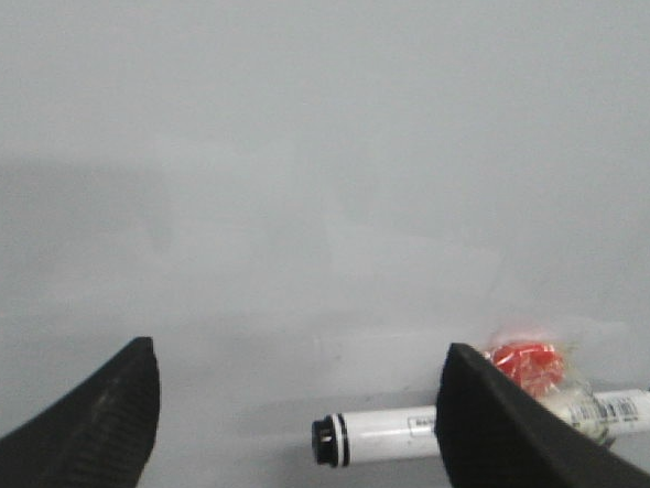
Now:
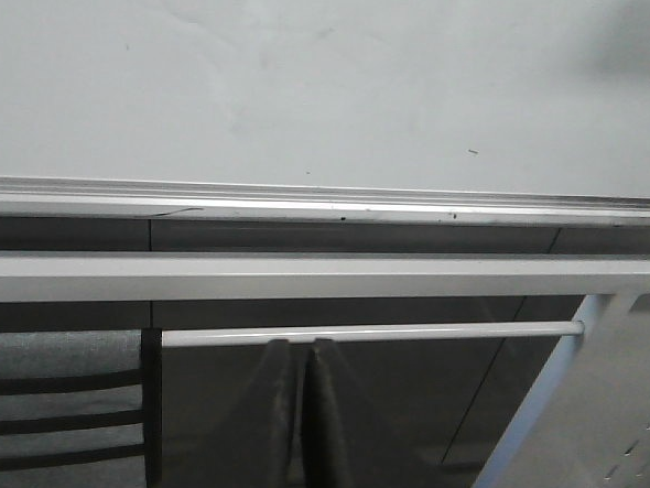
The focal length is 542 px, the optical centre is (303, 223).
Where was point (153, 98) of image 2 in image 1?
out of view
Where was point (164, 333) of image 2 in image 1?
out of view
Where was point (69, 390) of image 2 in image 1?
out of view
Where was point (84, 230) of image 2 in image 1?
out of view
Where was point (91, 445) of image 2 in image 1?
out of view
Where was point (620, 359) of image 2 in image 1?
out of view
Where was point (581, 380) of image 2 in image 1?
out of view
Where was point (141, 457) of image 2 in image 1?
out of view
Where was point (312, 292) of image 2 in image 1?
out of view
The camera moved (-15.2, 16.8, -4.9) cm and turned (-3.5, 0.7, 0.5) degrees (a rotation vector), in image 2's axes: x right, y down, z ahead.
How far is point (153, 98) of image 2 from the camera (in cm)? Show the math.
Match in image 1: out of view, so can't triangulate
Depth ≈ 23.7 cm
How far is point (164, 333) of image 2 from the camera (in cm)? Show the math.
Match in image 1: out of view, so can't triangulate
Depth ≈ 33.1 cm
